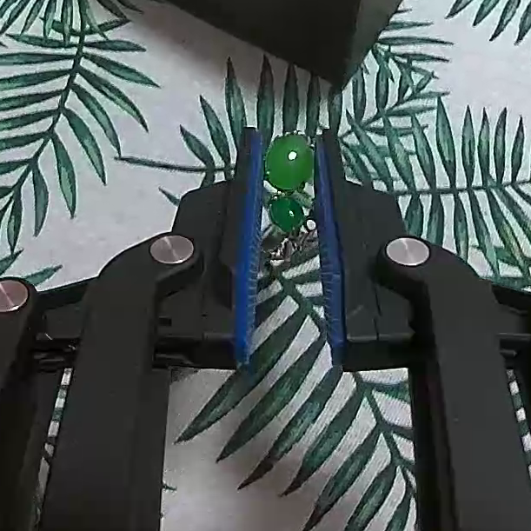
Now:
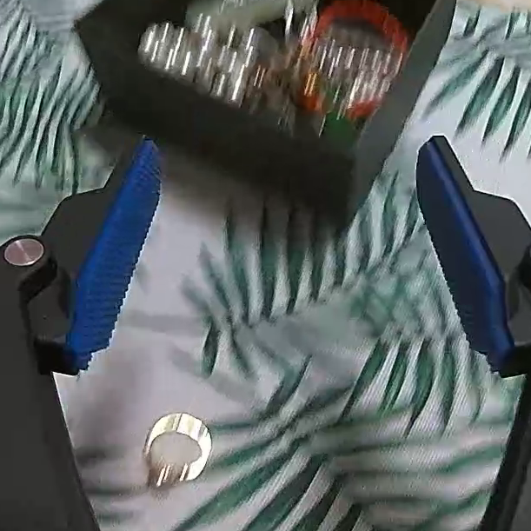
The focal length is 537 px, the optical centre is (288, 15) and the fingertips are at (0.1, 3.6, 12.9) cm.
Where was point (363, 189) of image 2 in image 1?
[359, 52]
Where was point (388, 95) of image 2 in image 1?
out of view
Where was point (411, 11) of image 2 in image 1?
out of view
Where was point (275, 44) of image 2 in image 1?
out of view
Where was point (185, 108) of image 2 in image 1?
out of view
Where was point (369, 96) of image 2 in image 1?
out of view
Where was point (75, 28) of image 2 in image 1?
out of view
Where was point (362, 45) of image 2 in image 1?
out of view
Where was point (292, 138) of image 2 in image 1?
out of view
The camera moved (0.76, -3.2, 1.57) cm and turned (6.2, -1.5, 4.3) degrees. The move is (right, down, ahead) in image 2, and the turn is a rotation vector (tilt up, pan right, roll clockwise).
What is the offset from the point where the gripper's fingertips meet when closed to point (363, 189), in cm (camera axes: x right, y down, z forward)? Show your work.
Same point in image 1: (359, 52)
Lens distortion: too large to triangulate
Depth ≈ 18.9 cm
Right of the camera ≈ 2.8 cm
Down from the camera ≈ 6.4 cm
From the fingertips = (right, down, depth) - fingertips = (2.8, 6.4, 18.9) - (0.1, 3.6, 12.9) = (2.7, 2.8, 6.0) cm
Between the fingers? no
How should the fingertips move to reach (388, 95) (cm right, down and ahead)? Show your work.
Same point in image 1: out of view, so can't triangulate
Depth ≈ 17.5 cm
Right of the camera = (x - centre x) * depth / focal length = (388 - 288) * 17.5 / 537 = 3.3 cm
Down from the camera = (y - centre y) * depth / focal length = (95 - 15) * 17.5 / 537 = 2.6 cm
From the fingertips = (right, down, depth) - fingertips = (3.3, 2.6, 17.5) - (0.1, 3.6, 12.9) = (3.2, -1.0, 4.6) cm
Between the fingers? no
